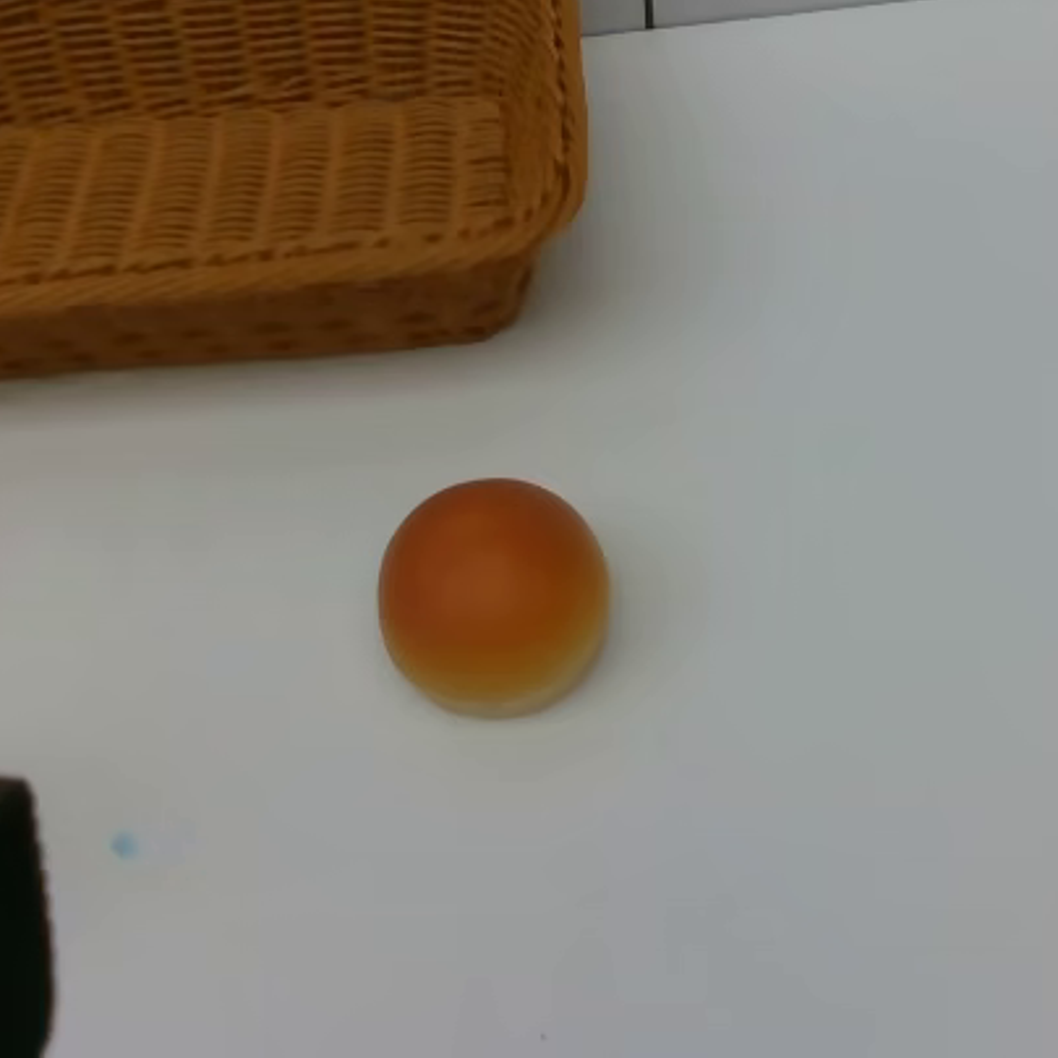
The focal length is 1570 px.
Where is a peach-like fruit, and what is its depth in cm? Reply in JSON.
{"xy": [495, 596], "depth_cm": 41.6}
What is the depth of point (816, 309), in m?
0.54
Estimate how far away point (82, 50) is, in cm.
62.9
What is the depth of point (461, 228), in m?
0.48
